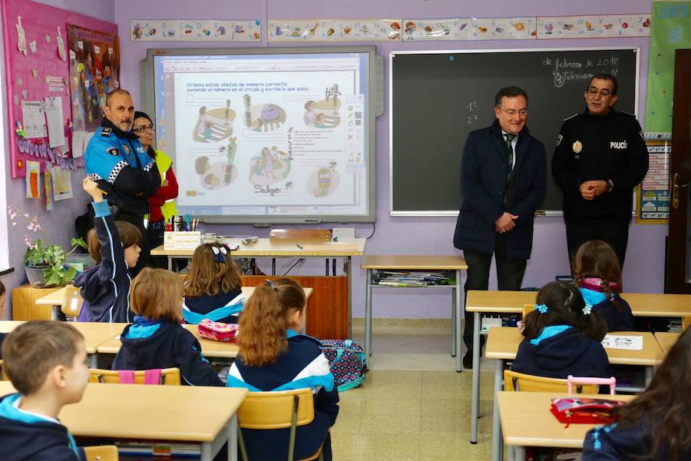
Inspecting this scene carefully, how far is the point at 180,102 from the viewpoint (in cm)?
640

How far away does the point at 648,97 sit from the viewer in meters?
6.06

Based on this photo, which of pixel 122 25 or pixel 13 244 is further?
pixel 122 25

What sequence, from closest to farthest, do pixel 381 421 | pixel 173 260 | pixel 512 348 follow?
pixel 512 348
pixel 381 421
pixel 173 260

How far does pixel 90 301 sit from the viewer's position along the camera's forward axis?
3.93m

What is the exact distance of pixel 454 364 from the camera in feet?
18.1

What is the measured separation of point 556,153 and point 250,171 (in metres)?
2.31

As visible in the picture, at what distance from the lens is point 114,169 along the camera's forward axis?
15.8ft

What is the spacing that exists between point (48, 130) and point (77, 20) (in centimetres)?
92

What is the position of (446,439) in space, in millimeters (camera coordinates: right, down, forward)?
(501, 1038, 4125)

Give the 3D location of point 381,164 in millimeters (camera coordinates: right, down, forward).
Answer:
(279, -509, 6367)

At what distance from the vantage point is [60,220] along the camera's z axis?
5602 mm

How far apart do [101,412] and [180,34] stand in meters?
4.45

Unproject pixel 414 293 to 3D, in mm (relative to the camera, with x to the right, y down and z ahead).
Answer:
(539, 497, 6527)

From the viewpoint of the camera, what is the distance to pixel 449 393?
16.0ft

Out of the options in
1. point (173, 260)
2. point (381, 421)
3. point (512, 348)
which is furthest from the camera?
point (173, 260)

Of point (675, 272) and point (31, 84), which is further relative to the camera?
point (675, 272)

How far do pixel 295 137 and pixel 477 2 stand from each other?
1681mm

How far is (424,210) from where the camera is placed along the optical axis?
20.9 feet

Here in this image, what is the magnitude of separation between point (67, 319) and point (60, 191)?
127cm

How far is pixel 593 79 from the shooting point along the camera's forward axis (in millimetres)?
5344

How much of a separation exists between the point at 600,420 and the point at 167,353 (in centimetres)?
153

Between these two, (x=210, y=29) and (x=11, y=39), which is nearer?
(x=11, y=39)
